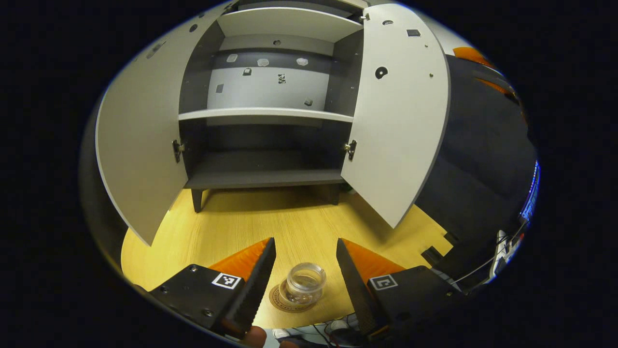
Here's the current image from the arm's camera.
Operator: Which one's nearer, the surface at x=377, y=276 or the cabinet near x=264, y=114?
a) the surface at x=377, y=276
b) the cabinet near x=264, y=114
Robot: a
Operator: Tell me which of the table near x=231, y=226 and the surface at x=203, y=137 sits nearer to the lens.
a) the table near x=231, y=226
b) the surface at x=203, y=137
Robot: a
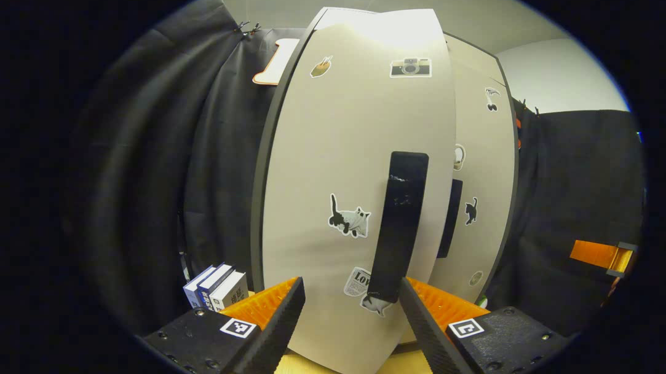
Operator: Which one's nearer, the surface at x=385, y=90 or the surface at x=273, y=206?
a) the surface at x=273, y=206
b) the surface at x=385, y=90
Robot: b
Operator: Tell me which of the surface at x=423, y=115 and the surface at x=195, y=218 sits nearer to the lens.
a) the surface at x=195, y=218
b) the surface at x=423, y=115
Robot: b
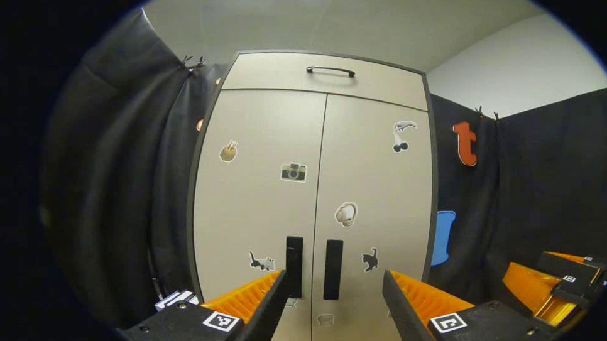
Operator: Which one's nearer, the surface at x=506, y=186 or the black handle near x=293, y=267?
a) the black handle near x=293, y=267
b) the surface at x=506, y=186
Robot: a
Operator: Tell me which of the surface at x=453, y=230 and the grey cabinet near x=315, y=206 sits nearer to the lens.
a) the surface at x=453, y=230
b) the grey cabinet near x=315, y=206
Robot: b
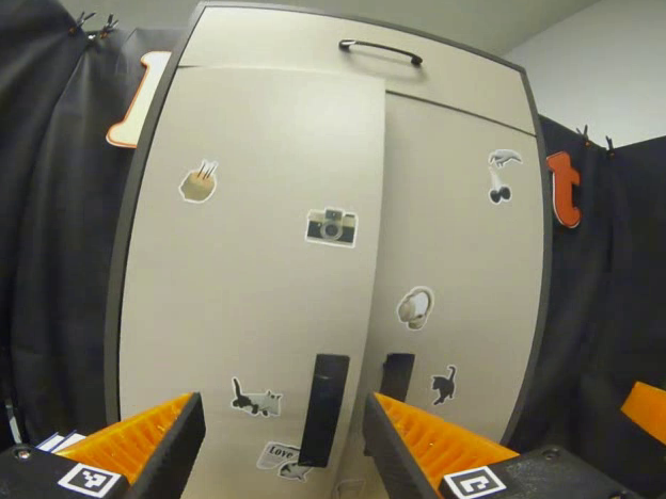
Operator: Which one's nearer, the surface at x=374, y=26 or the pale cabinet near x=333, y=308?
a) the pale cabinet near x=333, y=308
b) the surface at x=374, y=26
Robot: a
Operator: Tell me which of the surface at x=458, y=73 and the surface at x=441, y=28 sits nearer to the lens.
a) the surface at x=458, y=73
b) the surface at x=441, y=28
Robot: a
